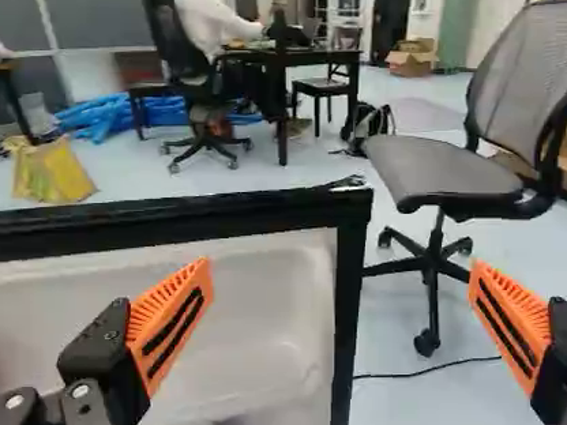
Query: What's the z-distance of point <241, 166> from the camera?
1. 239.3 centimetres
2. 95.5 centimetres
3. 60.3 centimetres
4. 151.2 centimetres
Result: 1. 239.3 centimetres
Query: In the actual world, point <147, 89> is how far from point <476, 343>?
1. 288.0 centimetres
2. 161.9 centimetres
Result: 1. 288.0 centimetres
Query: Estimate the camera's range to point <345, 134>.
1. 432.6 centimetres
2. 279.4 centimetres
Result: 2. 279.4 centimetres
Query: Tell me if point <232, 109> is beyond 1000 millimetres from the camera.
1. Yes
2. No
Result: 1. Yes
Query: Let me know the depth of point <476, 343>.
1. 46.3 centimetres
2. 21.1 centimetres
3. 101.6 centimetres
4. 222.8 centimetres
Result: 3. 101.6 centimetres
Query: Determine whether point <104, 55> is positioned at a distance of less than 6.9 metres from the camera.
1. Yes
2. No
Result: 1. Yes
